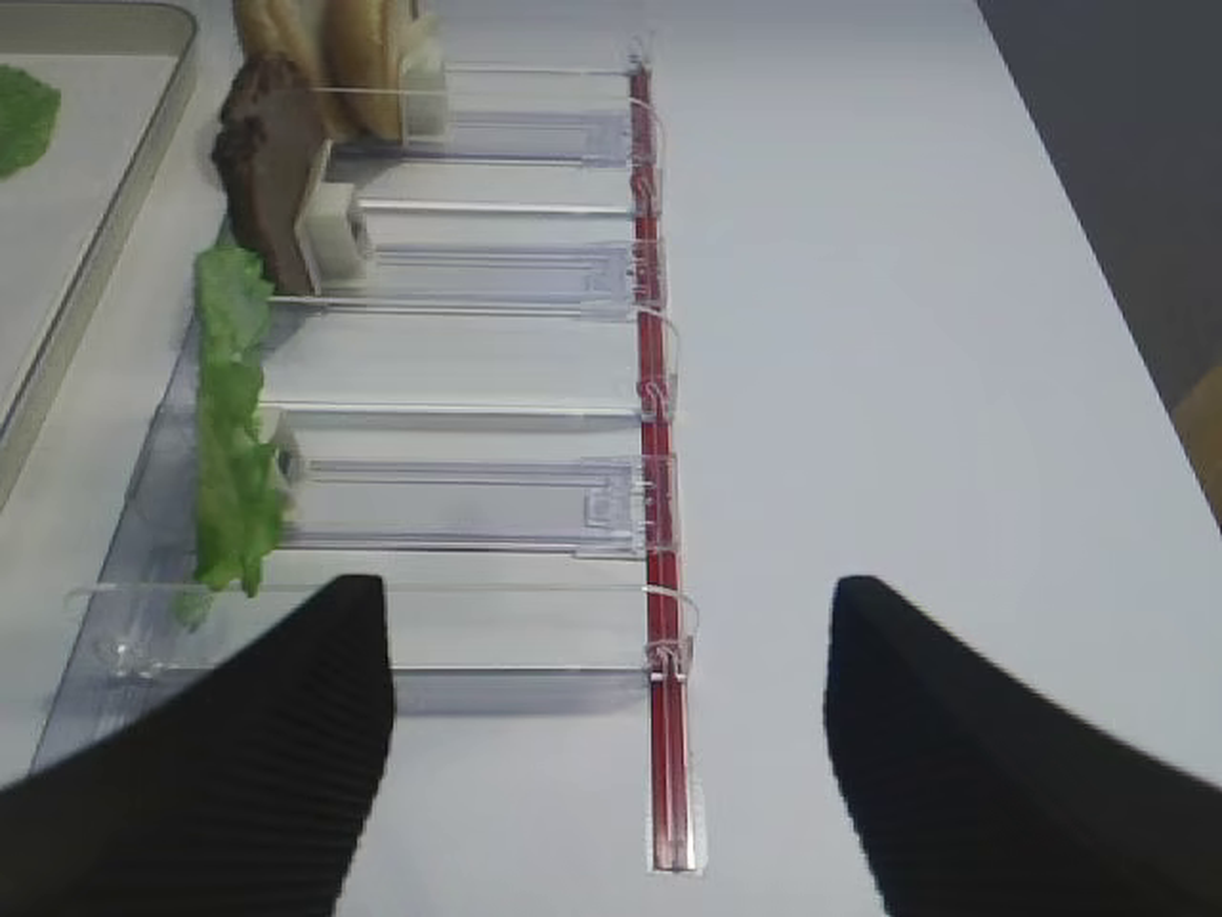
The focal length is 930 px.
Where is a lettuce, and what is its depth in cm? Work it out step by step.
Pixel: (239, 501)
Opposite edges: (240, 249), (240, 585)
Size in pixels = 585 - 249 = 336 px
Physical size ≈ 9.7 cm
Distance = focal length · physical size / size in pixels = 930 · 9.7 / 336 = 26.8 cm
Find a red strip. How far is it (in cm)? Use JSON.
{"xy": [669, 705], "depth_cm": 29.4}
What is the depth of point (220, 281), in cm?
25.6
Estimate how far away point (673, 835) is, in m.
0.270
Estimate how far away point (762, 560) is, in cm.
32.6
